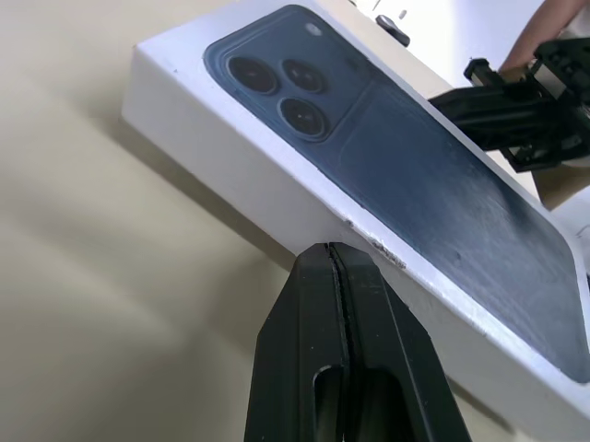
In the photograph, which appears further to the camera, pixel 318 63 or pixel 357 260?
pixel 318 63

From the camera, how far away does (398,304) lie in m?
0.068

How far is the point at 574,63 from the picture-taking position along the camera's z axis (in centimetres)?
16.3

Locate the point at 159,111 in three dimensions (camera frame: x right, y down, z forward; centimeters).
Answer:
(-3.7, -3.1, 9.9)

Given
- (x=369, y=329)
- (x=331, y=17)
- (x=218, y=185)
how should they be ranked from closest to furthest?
(x=369, y=329), (x=218, y=185), (x=331, y=17)

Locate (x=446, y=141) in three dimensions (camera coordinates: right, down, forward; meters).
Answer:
(0.068, -0.037, 0.161)

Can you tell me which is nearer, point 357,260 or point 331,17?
point 357,260

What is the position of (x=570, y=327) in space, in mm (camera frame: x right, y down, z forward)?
(96, 36, 124)

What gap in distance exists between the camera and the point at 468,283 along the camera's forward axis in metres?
0.106

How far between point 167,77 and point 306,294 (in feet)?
0.216

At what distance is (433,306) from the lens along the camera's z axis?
0.319 feet

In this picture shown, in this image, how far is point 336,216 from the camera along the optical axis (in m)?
0.095

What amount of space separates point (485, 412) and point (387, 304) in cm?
8.8

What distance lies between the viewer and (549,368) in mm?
103

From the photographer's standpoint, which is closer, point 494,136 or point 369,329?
point 369,329

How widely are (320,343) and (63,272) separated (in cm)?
7.2

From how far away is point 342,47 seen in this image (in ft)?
0.503

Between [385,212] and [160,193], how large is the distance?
74 millimetres

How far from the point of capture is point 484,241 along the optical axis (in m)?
0.128

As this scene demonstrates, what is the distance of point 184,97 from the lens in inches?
3.67

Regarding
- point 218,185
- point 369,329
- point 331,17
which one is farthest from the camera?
point 331,17

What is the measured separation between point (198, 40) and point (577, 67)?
0.554 feet

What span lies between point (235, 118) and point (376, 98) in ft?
0.243
